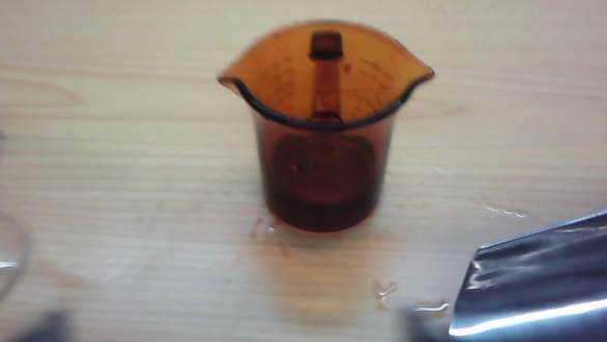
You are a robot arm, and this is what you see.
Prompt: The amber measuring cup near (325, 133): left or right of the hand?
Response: right

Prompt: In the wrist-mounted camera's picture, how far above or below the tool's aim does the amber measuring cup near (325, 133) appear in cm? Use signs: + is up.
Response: +0.6

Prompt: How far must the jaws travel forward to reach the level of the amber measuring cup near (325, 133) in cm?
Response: 6.1

